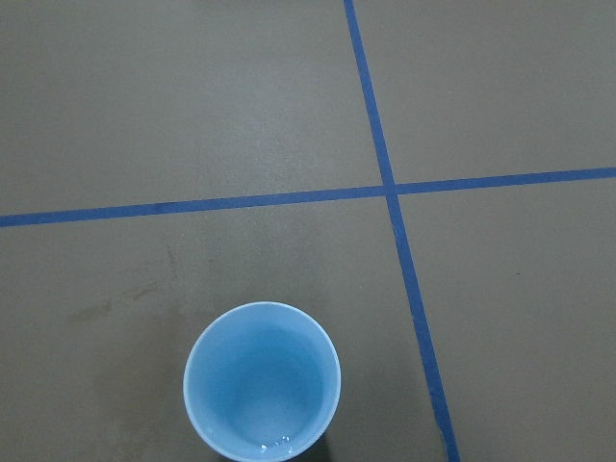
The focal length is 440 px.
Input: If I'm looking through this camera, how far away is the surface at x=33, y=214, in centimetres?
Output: 34.7 cm
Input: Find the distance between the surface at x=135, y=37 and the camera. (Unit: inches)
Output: 17.3 in
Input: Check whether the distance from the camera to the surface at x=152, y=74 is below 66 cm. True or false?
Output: True
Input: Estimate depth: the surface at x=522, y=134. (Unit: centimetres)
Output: 39.9 cm
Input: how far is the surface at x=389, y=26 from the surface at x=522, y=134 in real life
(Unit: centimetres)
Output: 17.5 cm
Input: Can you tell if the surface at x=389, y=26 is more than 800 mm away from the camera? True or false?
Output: False
